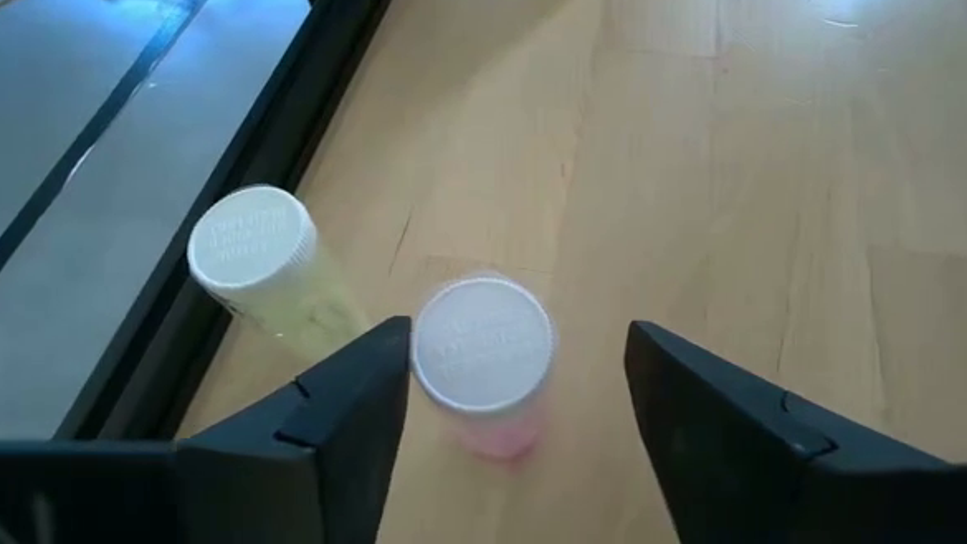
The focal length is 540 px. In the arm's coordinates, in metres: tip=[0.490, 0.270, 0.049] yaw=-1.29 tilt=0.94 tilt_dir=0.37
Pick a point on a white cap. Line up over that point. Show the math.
White cap: at (485, 334)
Spot straight below the gripper: (521, 344)
Offset right in the picture ≈ -0.006 m
Offset up in the picture ≈ -0.003 m
Picture right, in the arm's axes = (cos(yaw), sin(yaw)) = (cos(-1.29), sin(-1.29)) = (0.277, -0.961)
Picture up, in the arm's axes = (-sin(yaw), cos(yaw)) = (0.961, 0.277)
Move = offset right · picture right + offset up · picture up = -0.006 · (0.277, -0.961) + (-0.003) · (0.961, 0.277) = (-0.005, 0.005) m
Target = tip + move = (0.490, 0.270) + (-0.005, 0.005) = (0.485, 0.275) m
Length of the move = √((-0.005)² + 0.005²) = 0.007 m
Lined up to begin with (within 0.02 m)? 0.007 < 0.02, so yes
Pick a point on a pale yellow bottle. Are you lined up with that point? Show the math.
Pale yellow bottle: at (263, 268)
Spot straight below the gripper: (521, 344)
Offset right in the picture ≈ -0.053 m
Offset up in the picture ≈ 0.015 m
Picture right, in the arm's axes = (cos(yaw), sin(yaw)) = (cos(-1.29), sin(-1.29)) = (0.277, -0.961)
Picture up, in the arm's axes = (-sin(yaw), cos(yaw)) = (0.961, 0.277)
Move = offset right · picture right + offset up · picture up = -0.053 · (0.277, -0.961) + 0.015 · (0.961, 0.277) = (0.000, 0.055) m
Target = tip + move = (0.490, 0.270) + (0.000, 0.055) = (0.490, 0.325) m
Length of the move = √(0.000² + 0.055²) = 0.055 m
Lined up (within 0.02 m)? 0.055 ≥ 0.02, so no
